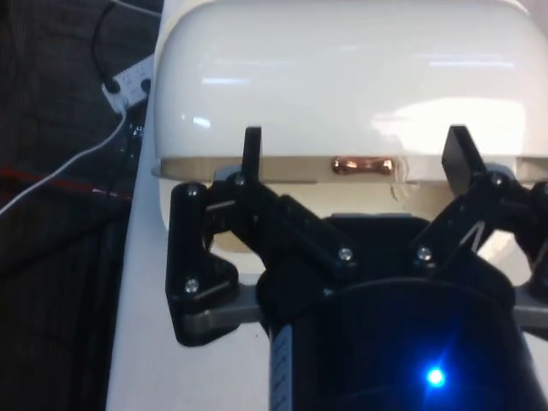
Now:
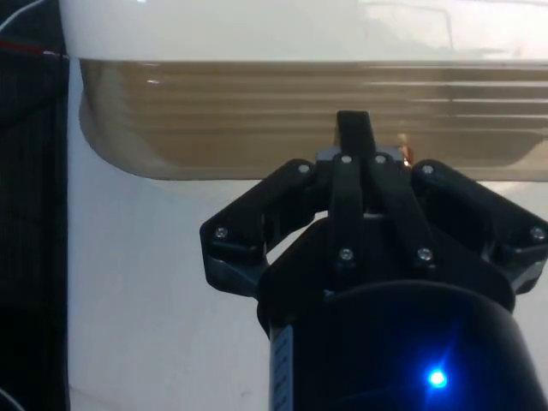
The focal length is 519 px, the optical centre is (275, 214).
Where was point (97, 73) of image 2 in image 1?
[177, 166]
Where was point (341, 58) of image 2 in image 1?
[335, 153]
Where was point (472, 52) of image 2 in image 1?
[420, 150]
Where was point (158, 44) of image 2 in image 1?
[220, 146]
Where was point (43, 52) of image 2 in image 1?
[92, 190]
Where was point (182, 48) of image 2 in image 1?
[234, 148]
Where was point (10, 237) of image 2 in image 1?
[40, 360]
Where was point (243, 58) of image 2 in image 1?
[272, 154]
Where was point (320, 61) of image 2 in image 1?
[322, 155]
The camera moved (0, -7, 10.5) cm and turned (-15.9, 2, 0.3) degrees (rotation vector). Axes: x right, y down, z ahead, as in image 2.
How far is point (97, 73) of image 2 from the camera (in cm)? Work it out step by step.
In image 1: (177, 166)
Lens distortion: small
Without the rotation = (177, 166) rotated by (15.9, -2, -0.3) degrees = (150, 12)
Shift in y = 12 - 73 = -61 px
Pixels from centre = 12 - 214 = -202 px
Depth = (focal length × move down - pixels from centre × move ahead) / shift = (519 × (-7) - (-202) × 10.5) / (-61) = (-3633 - (-2121)) / (-61) = -1512 / (-61) = 24.8 cm
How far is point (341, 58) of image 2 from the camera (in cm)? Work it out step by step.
In image 1: (335, 153)
Lens distortion: small
Without the rotation = (335, 153) rotated by (15.9, -2, -0.3) degrees = (320, -2)
Shift in y = -2 - 58 = -60 px
Pixels from centre = -2 - 214 = -216 px
Depth = (focal length × move down - pixels from centre × move ahead) / shift = (519 × (-7) - (-216) × 10.5) / (-60) = (-3633 - (-2268)) / (-60) = -1365 / (-60) = 22.8 cm
